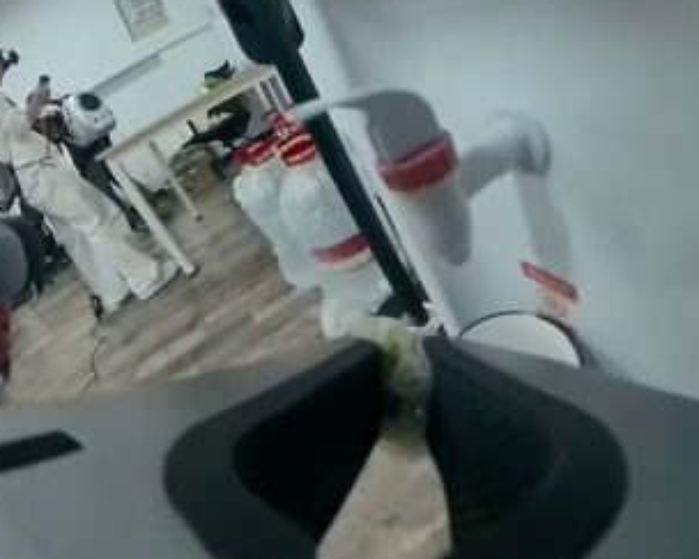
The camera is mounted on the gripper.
Question: which is deeper point (171,63) or point (83,263)
Answer in a sentence.
Answer: I'd go with point (171,63).

Question: which is deeper point (237,332) or point (359,399)
Answer in a sentence.
Answer: I'd go with point (237,332).

Question: which is deeper point (104,24) or point (93,337)
Answer in a sentence.
Answer: I'd go with point (104,24).

Question: Say the depth of point (247,378). (in meters) Answer in a sentence.
Answer: It's 0.09 m away.

